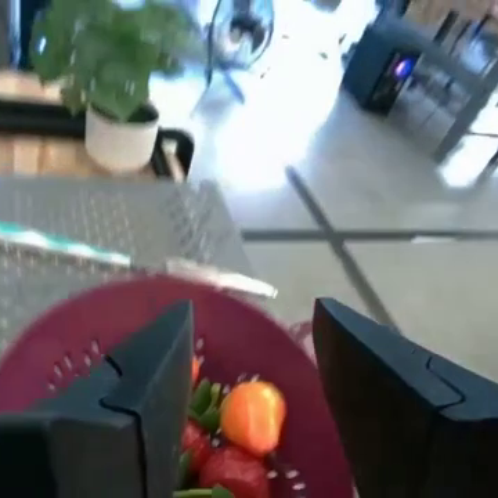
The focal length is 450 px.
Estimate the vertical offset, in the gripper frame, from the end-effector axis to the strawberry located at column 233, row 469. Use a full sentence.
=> The gripper's vertical error to the strawberry located at column 233, row 469, expressed in its own frame, is 104 millimeters down.
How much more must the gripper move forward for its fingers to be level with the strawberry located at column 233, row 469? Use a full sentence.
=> Counting only the direction the gripper points, the strawberry located at column 233, row 469 is ahead of the jaw tips by 54 millimeters.
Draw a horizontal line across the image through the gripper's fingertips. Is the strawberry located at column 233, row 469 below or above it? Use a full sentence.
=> In the image, the strawberry located at column 233, row 469 is below the gripper's fingertips.
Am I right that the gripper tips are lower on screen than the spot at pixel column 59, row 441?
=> No.
